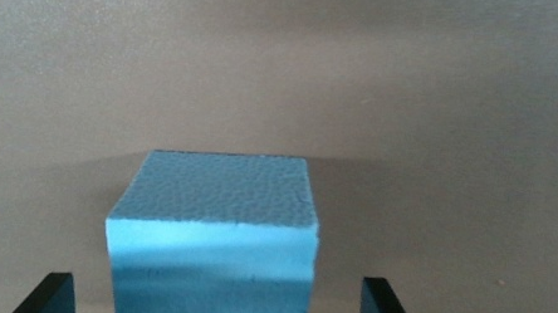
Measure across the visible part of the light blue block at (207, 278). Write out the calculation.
True size ≈ 5.3 cm
Opposite edges: (112, 274), (311, 284)
Size in the image = √((311 - 112)² + (284 - 274)²) = 199 px
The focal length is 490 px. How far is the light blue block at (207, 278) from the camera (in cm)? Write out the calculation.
Depth = focal length · true size / size in the image = 490 · 5.3 / 199 = 13.1 cm
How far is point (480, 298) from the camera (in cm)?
19.4
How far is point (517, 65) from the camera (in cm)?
17.0
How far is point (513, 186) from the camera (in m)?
0.182
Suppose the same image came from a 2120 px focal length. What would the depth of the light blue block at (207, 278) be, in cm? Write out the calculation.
Depth = focal length · true size / size in the image = 2120 · 5.3 / 199 = 56.5 cm
